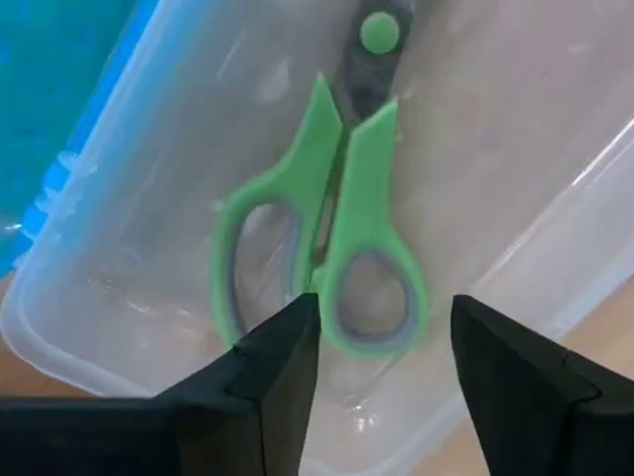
camera distance: the green-handled scissors at (x=324, y=238) less than pixel (x=420, y=353)? True or false? -> true
camera distance: pixel (x=328, y=270) less than pixel (x=542, y=351)? True or false? -> false
camera distance: pixel (x=21, y=70) less than pixel (x=485, y=440)? True or false? -> false
Need depth of pixel (x=386, y=205) from the camera. Roughly is fine. Answer in a sentence. -> Its depth is about 5 inches.
how far away is pixel (x=21, y=70) from pixel (x=542, y=351)
Roughly is fine. Tell me briefly. -> approx 6 inches
